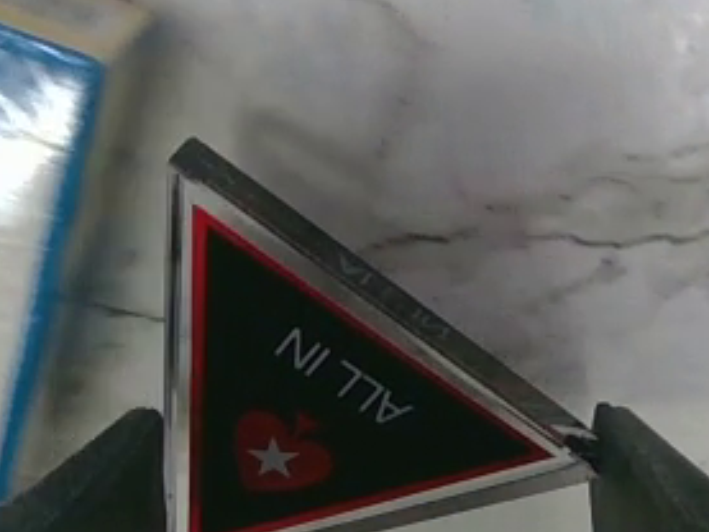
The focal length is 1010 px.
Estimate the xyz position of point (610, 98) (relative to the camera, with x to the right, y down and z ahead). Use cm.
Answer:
(3.4, -2.2, 13.4)

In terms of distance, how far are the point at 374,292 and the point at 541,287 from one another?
0.031 m

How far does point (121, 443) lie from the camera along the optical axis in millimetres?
130

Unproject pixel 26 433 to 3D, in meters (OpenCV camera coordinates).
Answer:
(-0.046, 0.024, 0.144)

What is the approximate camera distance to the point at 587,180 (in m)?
0.139

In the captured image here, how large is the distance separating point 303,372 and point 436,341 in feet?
0.059

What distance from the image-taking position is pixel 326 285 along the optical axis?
126 millimetres

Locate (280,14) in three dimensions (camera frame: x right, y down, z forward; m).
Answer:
(-0.009, -0.032, 0.132)

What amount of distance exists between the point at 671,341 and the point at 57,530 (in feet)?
0.308

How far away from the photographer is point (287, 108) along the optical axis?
0.138 m

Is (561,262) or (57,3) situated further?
(561,262)

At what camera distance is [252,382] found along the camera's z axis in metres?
0.134

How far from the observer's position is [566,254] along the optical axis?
14.5cm

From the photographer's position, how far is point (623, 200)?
5.52 inches

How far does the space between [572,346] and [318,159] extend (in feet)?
0.158

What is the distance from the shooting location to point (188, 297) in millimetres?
129

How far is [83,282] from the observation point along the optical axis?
15.3cm

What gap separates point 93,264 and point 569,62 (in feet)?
0.245

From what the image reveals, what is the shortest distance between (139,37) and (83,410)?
65mm
